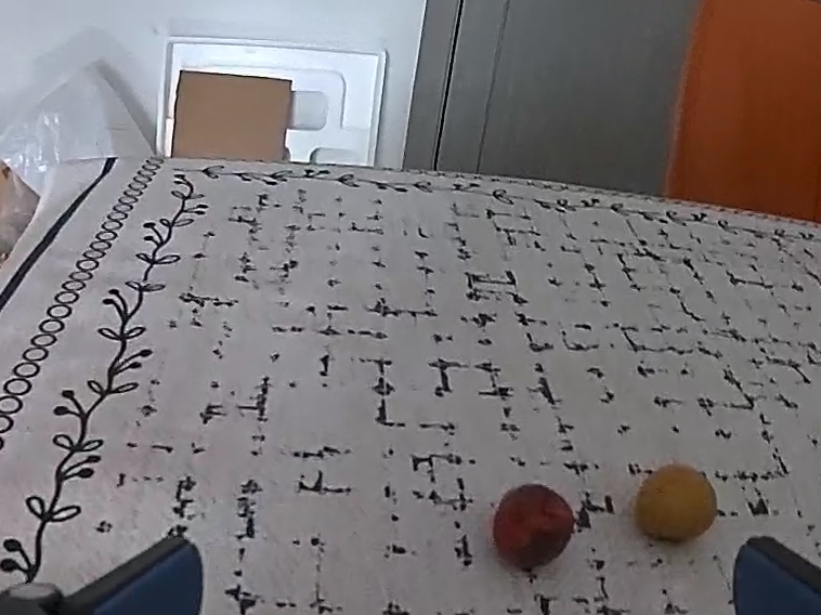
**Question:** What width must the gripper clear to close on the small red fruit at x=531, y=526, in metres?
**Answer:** 0.024 m

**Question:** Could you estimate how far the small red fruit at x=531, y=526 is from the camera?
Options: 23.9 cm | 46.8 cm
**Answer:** 23.9 cm

